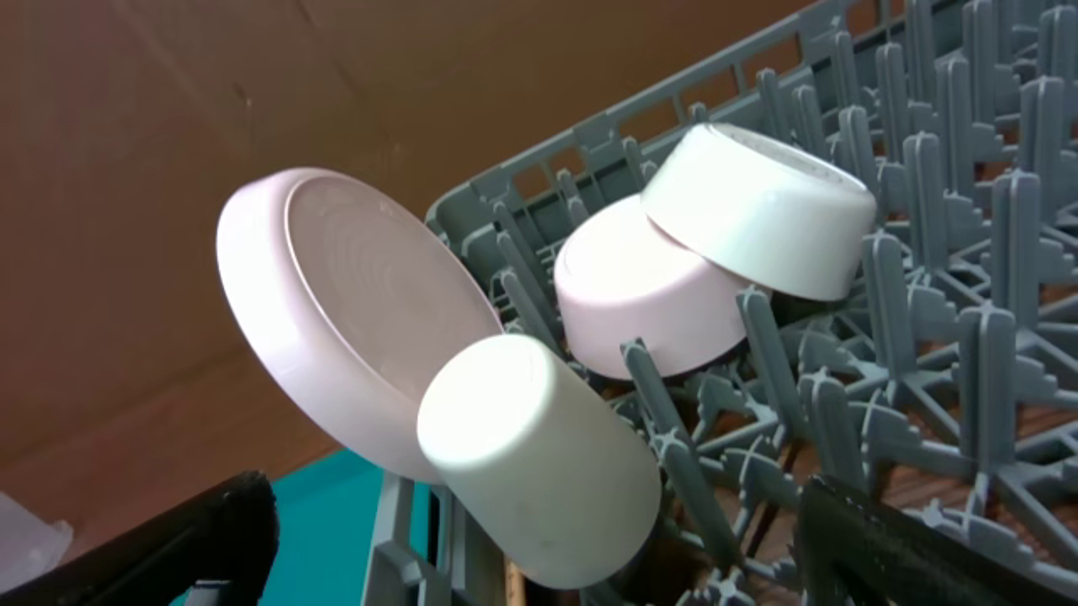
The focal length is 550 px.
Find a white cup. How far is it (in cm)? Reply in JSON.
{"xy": [548, 468], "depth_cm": 18.0}
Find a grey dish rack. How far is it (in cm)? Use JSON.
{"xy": [903, 101], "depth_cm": 34.2}
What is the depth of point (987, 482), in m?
0.201
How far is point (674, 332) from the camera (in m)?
0.255
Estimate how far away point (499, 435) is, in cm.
17.4
